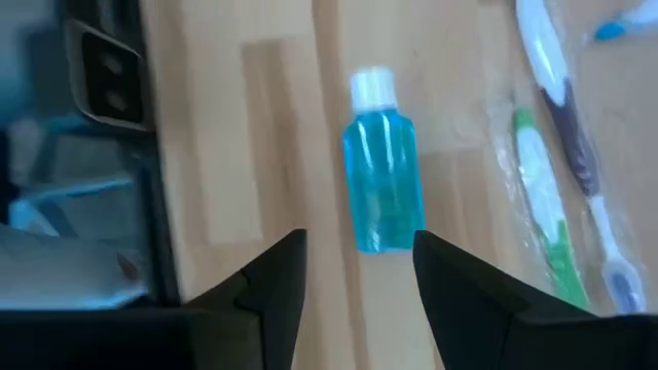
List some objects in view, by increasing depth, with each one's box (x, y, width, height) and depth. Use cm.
- blue mouthwash bottle: [342, 67, 84, 186]; 16.2 cm
- green toothbrush: [515, 109, 75, 200]; 16.8 cm
- purple white toothbrush: [516, 0, 131, 313]; 17.0 cm

